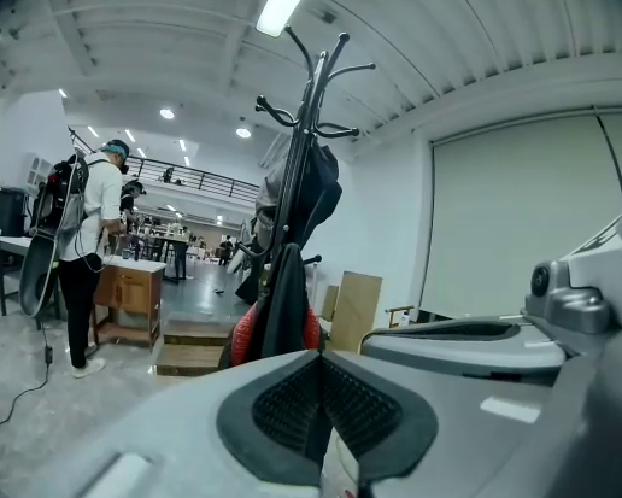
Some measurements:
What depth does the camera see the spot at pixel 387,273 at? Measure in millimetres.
1798
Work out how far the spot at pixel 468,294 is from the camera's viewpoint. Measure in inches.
48.5
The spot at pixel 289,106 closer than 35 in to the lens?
No
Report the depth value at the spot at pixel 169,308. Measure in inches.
71.2
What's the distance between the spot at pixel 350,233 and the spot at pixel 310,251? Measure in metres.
0.983
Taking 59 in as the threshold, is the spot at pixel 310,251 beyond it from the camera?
Yes
